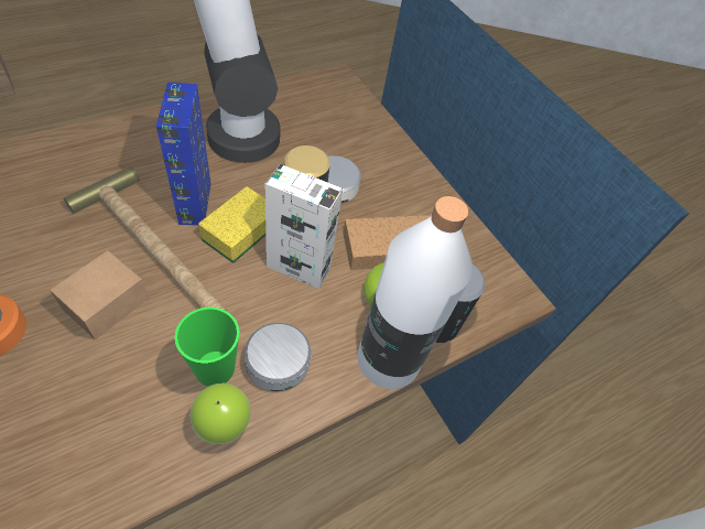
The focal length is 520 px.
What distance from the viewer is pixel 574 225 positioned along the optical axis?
0.872 metres

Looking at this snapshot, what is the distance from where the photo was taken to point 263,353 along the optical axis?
2.160 feet

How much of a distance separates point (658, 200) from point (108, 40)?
2551 millimetres

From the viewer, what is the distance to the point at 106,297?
0.660 metres

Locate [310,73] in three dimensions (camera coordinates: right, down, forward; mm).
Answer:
(-87, -393, 1067)

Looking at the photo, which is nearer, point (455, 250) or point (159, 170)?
point (455, 250)

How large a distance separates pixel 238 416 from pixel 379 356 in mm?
178

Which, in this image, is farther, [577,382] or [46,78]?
[46,78]

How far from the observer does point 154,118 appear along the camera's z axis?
0.932 m

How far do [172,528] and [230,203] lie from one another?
981 mm

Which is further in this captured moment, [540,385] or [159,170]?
[540,385]

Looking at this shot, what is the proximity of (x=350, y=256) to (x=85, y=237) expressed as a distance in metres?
0.394

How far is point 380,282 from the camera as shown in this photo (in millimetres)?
556

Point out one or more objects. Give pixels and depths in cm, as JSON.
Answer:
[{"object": "can", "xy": [278, 356], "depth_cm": 65.8}, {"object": "box", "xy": [301, 225], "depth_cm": 66.7}, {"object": "sponge", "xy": [236, 225], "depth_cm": 76.4}, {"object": "bottle", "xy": [415, 295], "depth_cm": 50.6}]

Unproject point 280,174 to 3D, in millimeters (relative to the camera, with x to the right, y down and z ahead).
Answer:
(-90, -111, 644)

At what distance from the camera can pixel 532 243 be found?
0.975 m

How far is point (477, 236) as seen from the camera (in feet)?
2.837

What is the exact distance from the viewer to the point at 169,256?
0.736 metres
